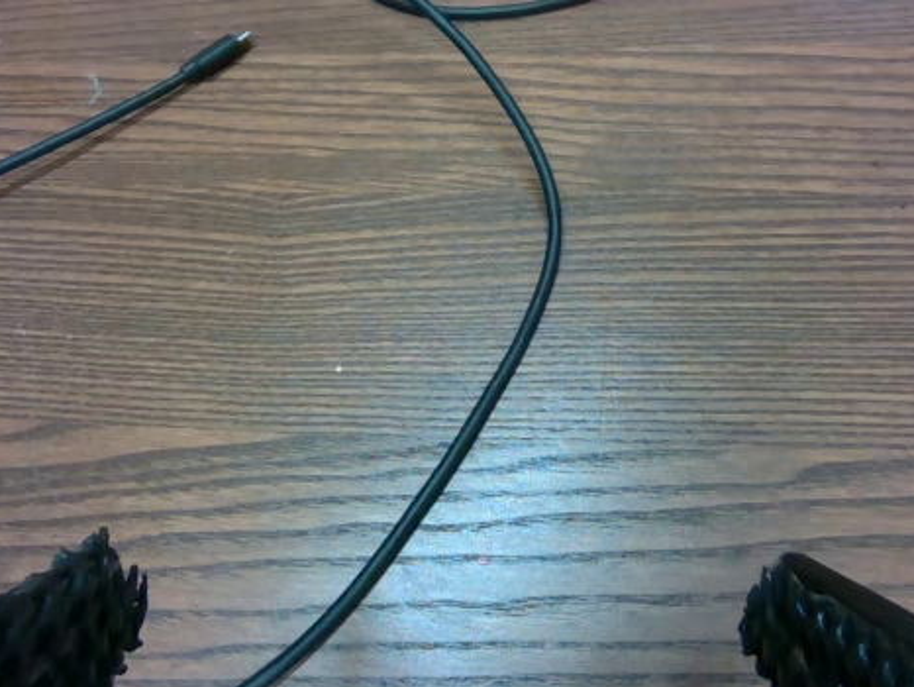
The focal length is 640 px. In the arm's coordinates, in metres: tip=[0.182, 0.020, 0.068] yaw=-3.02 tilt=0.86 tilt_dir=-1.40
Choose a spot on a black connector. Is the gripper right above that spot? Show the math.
Black connector: pixel (210, 61)
Going straight down, the gripper lands at: (477, 609)
Gap right in the image ~ -0.108 m
Gap up in the image ~ 0.208 m
Image right, in the arm's axes = (cos(yaw), sin(yaw)) = (cos(-3.02), sin(-3.02)) = (-0.993, -0.121)
Image up, in the arm's axes = (-sin(yaw), cos(yaw)) = (0.121, -0.993)
Move = gap right * image right + gap up * image up = -0.108 * (-0.993, -0.121) + 0.208 * (0.121, -0.993) = (0.132, -0.193) m
Goal = tip + move = (0.182, 0.020) + (0.132, -0.193) = (0.314, -0.173) m
Distance to move = sqrt(0.132**2 + (-0.193)**2) = 0.234 m
Lined up (within 0.02 m)? 0.234 >= 0.02, so no
